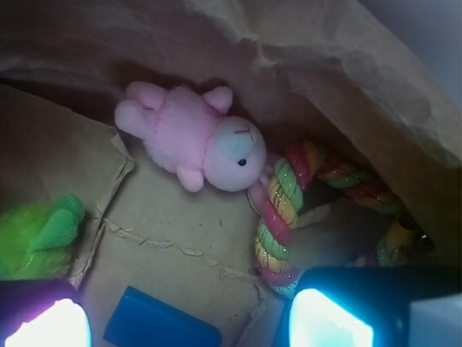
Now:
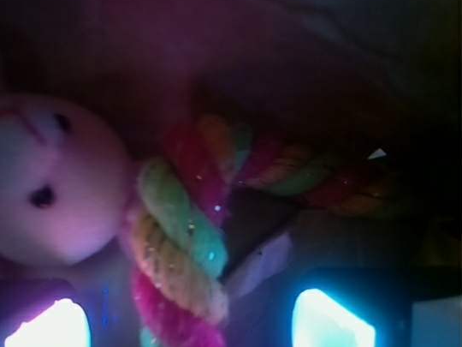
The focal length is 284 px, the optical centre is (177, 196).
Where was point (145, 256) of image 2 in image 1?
[275, 197]
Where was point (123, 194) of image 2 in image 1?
[263, 169]
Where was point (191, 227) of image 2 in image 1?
[294, 190]
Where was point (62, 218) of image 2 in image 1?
[242, 174]
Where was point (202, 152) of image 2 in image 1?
[305, 162]
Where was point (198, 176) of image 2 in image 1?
[301, 171]
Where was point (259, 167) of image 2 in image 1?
[325, 171]
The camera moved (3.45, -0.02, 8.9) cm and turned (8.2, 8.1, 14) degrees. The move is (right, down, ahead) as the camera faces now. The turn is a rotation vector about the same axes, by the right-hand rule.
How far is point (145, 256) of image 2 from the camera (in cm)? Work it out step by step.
Match in image 1: (275, 197)
Lens distortion: small
With the camera's turn undone = (275, 197) rotated by (-8.2, -8.1, -14) degrees = (235, 218)
Disparity in x = 235 - 145 = 90 px
Pixels from centre = 235 - 177 = 58 px
Depth = (focal length × move right - pixels from centre × move ahead) / disparity = (284 × 3.45 - 58 × 8.9) / 90 = (979.8 - 516.2) / 90 = 463.6 / 90 = 5.2 cm
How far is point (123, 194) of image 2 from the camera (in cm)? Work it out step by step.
Match in image 1: (263, 169)
Lens distortion: small
With the camera's turn undone = (263, 169) rotated by (-8.2, -8.1, -14) degrees = (217, 195)
Disparity in x = 217 - 123 = 94 px
Pixels from centre = 217 - 177 = 40 px
Depth = (focal length × move right - pixels from centre × move ahead) / disparity = (284 × 3.45 - 40 × 8.9) / 94 = (979.8 - 356) / 94 = 623.8 / 94 = 6.6 cm
